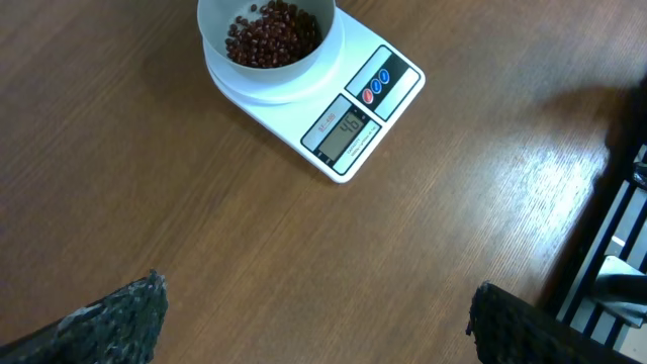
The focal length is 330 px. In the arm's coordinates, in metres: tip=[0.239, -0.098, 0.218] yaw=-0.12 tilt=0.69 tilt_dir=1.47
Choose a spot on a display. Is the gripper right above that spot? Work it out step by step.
Display: pixel (349, 126)
Spot straight below the gripper: (325, 271)
Offset right in the picture ≈ 0.023 m
Offset up in the picture ≈ 0.143 m
Picture right, in the arm's axes = (cos(yaw), sin(yaw)) = (cos(-0.12), sin(-0.12)) = (0.993, -0.120)
Picture up, in the arm's axes = (-sin(yaw), cos(yaw)) = (0.120, 0.993)
Move = offset right × picture right + offset up × picture up = 0.023 × (0.993, -0.120) + 0.143 × (0.120, 0.993) = (0.040, 0.139) m
Goal = tip + move = (0.239, -0.098) + (0.040, 0.139) = (0.279, 0.041) m
Distance to move = √(0.040² + 0.139²) = 0.145 m
Lined up (within 0.02 m)? 0.145 ≥ 0.02, so no
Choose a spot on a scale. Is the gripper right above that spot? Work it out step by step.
Scale: pixel (331, 111)
Spot straight below the gripper: (325, 271)
Offset right in the picture ≈ 0.004 m
Offset up in the picture ≈ 0.158 m
Picture right, in the arm's axes = (cos(yaw), sin(yaw)) = (cos(-0.12), sin(-0.12)) = (0.993, -0.120)
Picture up, in the arm's axes = (-sin(yaw), cos(yaw)) = (0.120, 0.993)
Move = offset right × picture right + offset up × picture up = 0.004 × (0.993, -0.120) + 0.158 × (0.120, 0.993) = (0.023, 0.156) m
Goal = tip + move = (0.239, -0.098) + (0.023, 0.156) = (0.262, 0.058) m
Distance to move = √(0.023² + 0.156²) = 0.158 m
Lined up (within 0.02 m)? 0.158 ≥ 0.02, so no
